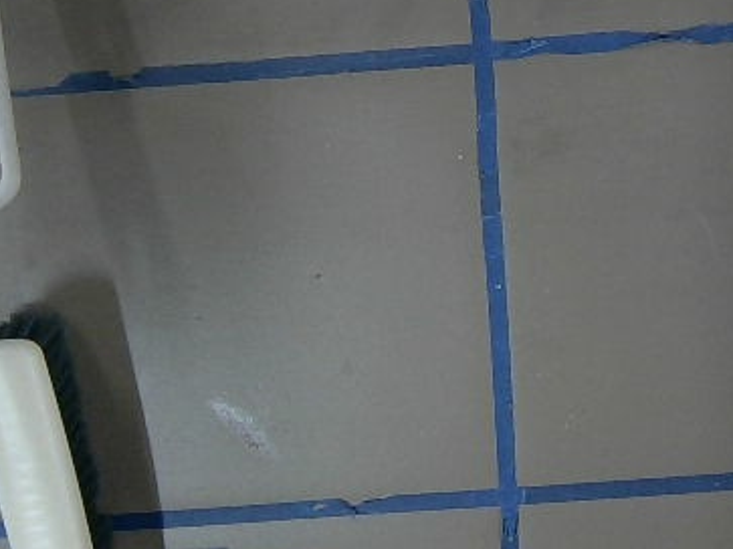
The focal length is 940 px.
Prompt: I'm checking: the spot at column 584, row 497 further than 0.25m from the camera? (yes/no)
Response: yes

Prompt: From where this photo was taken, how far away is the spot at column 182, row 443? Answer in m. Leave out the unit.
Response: 0.521

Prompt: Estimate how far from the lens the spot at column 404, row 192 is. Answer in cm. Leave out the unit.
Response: 48.4

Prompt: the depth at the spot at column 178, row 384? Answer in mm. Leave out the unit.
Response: 515

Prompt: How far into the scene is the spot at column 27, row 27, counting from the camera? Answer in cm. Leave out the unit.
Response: 48.4

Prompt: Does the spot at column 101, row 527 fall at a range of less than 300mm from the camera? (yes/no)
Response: no

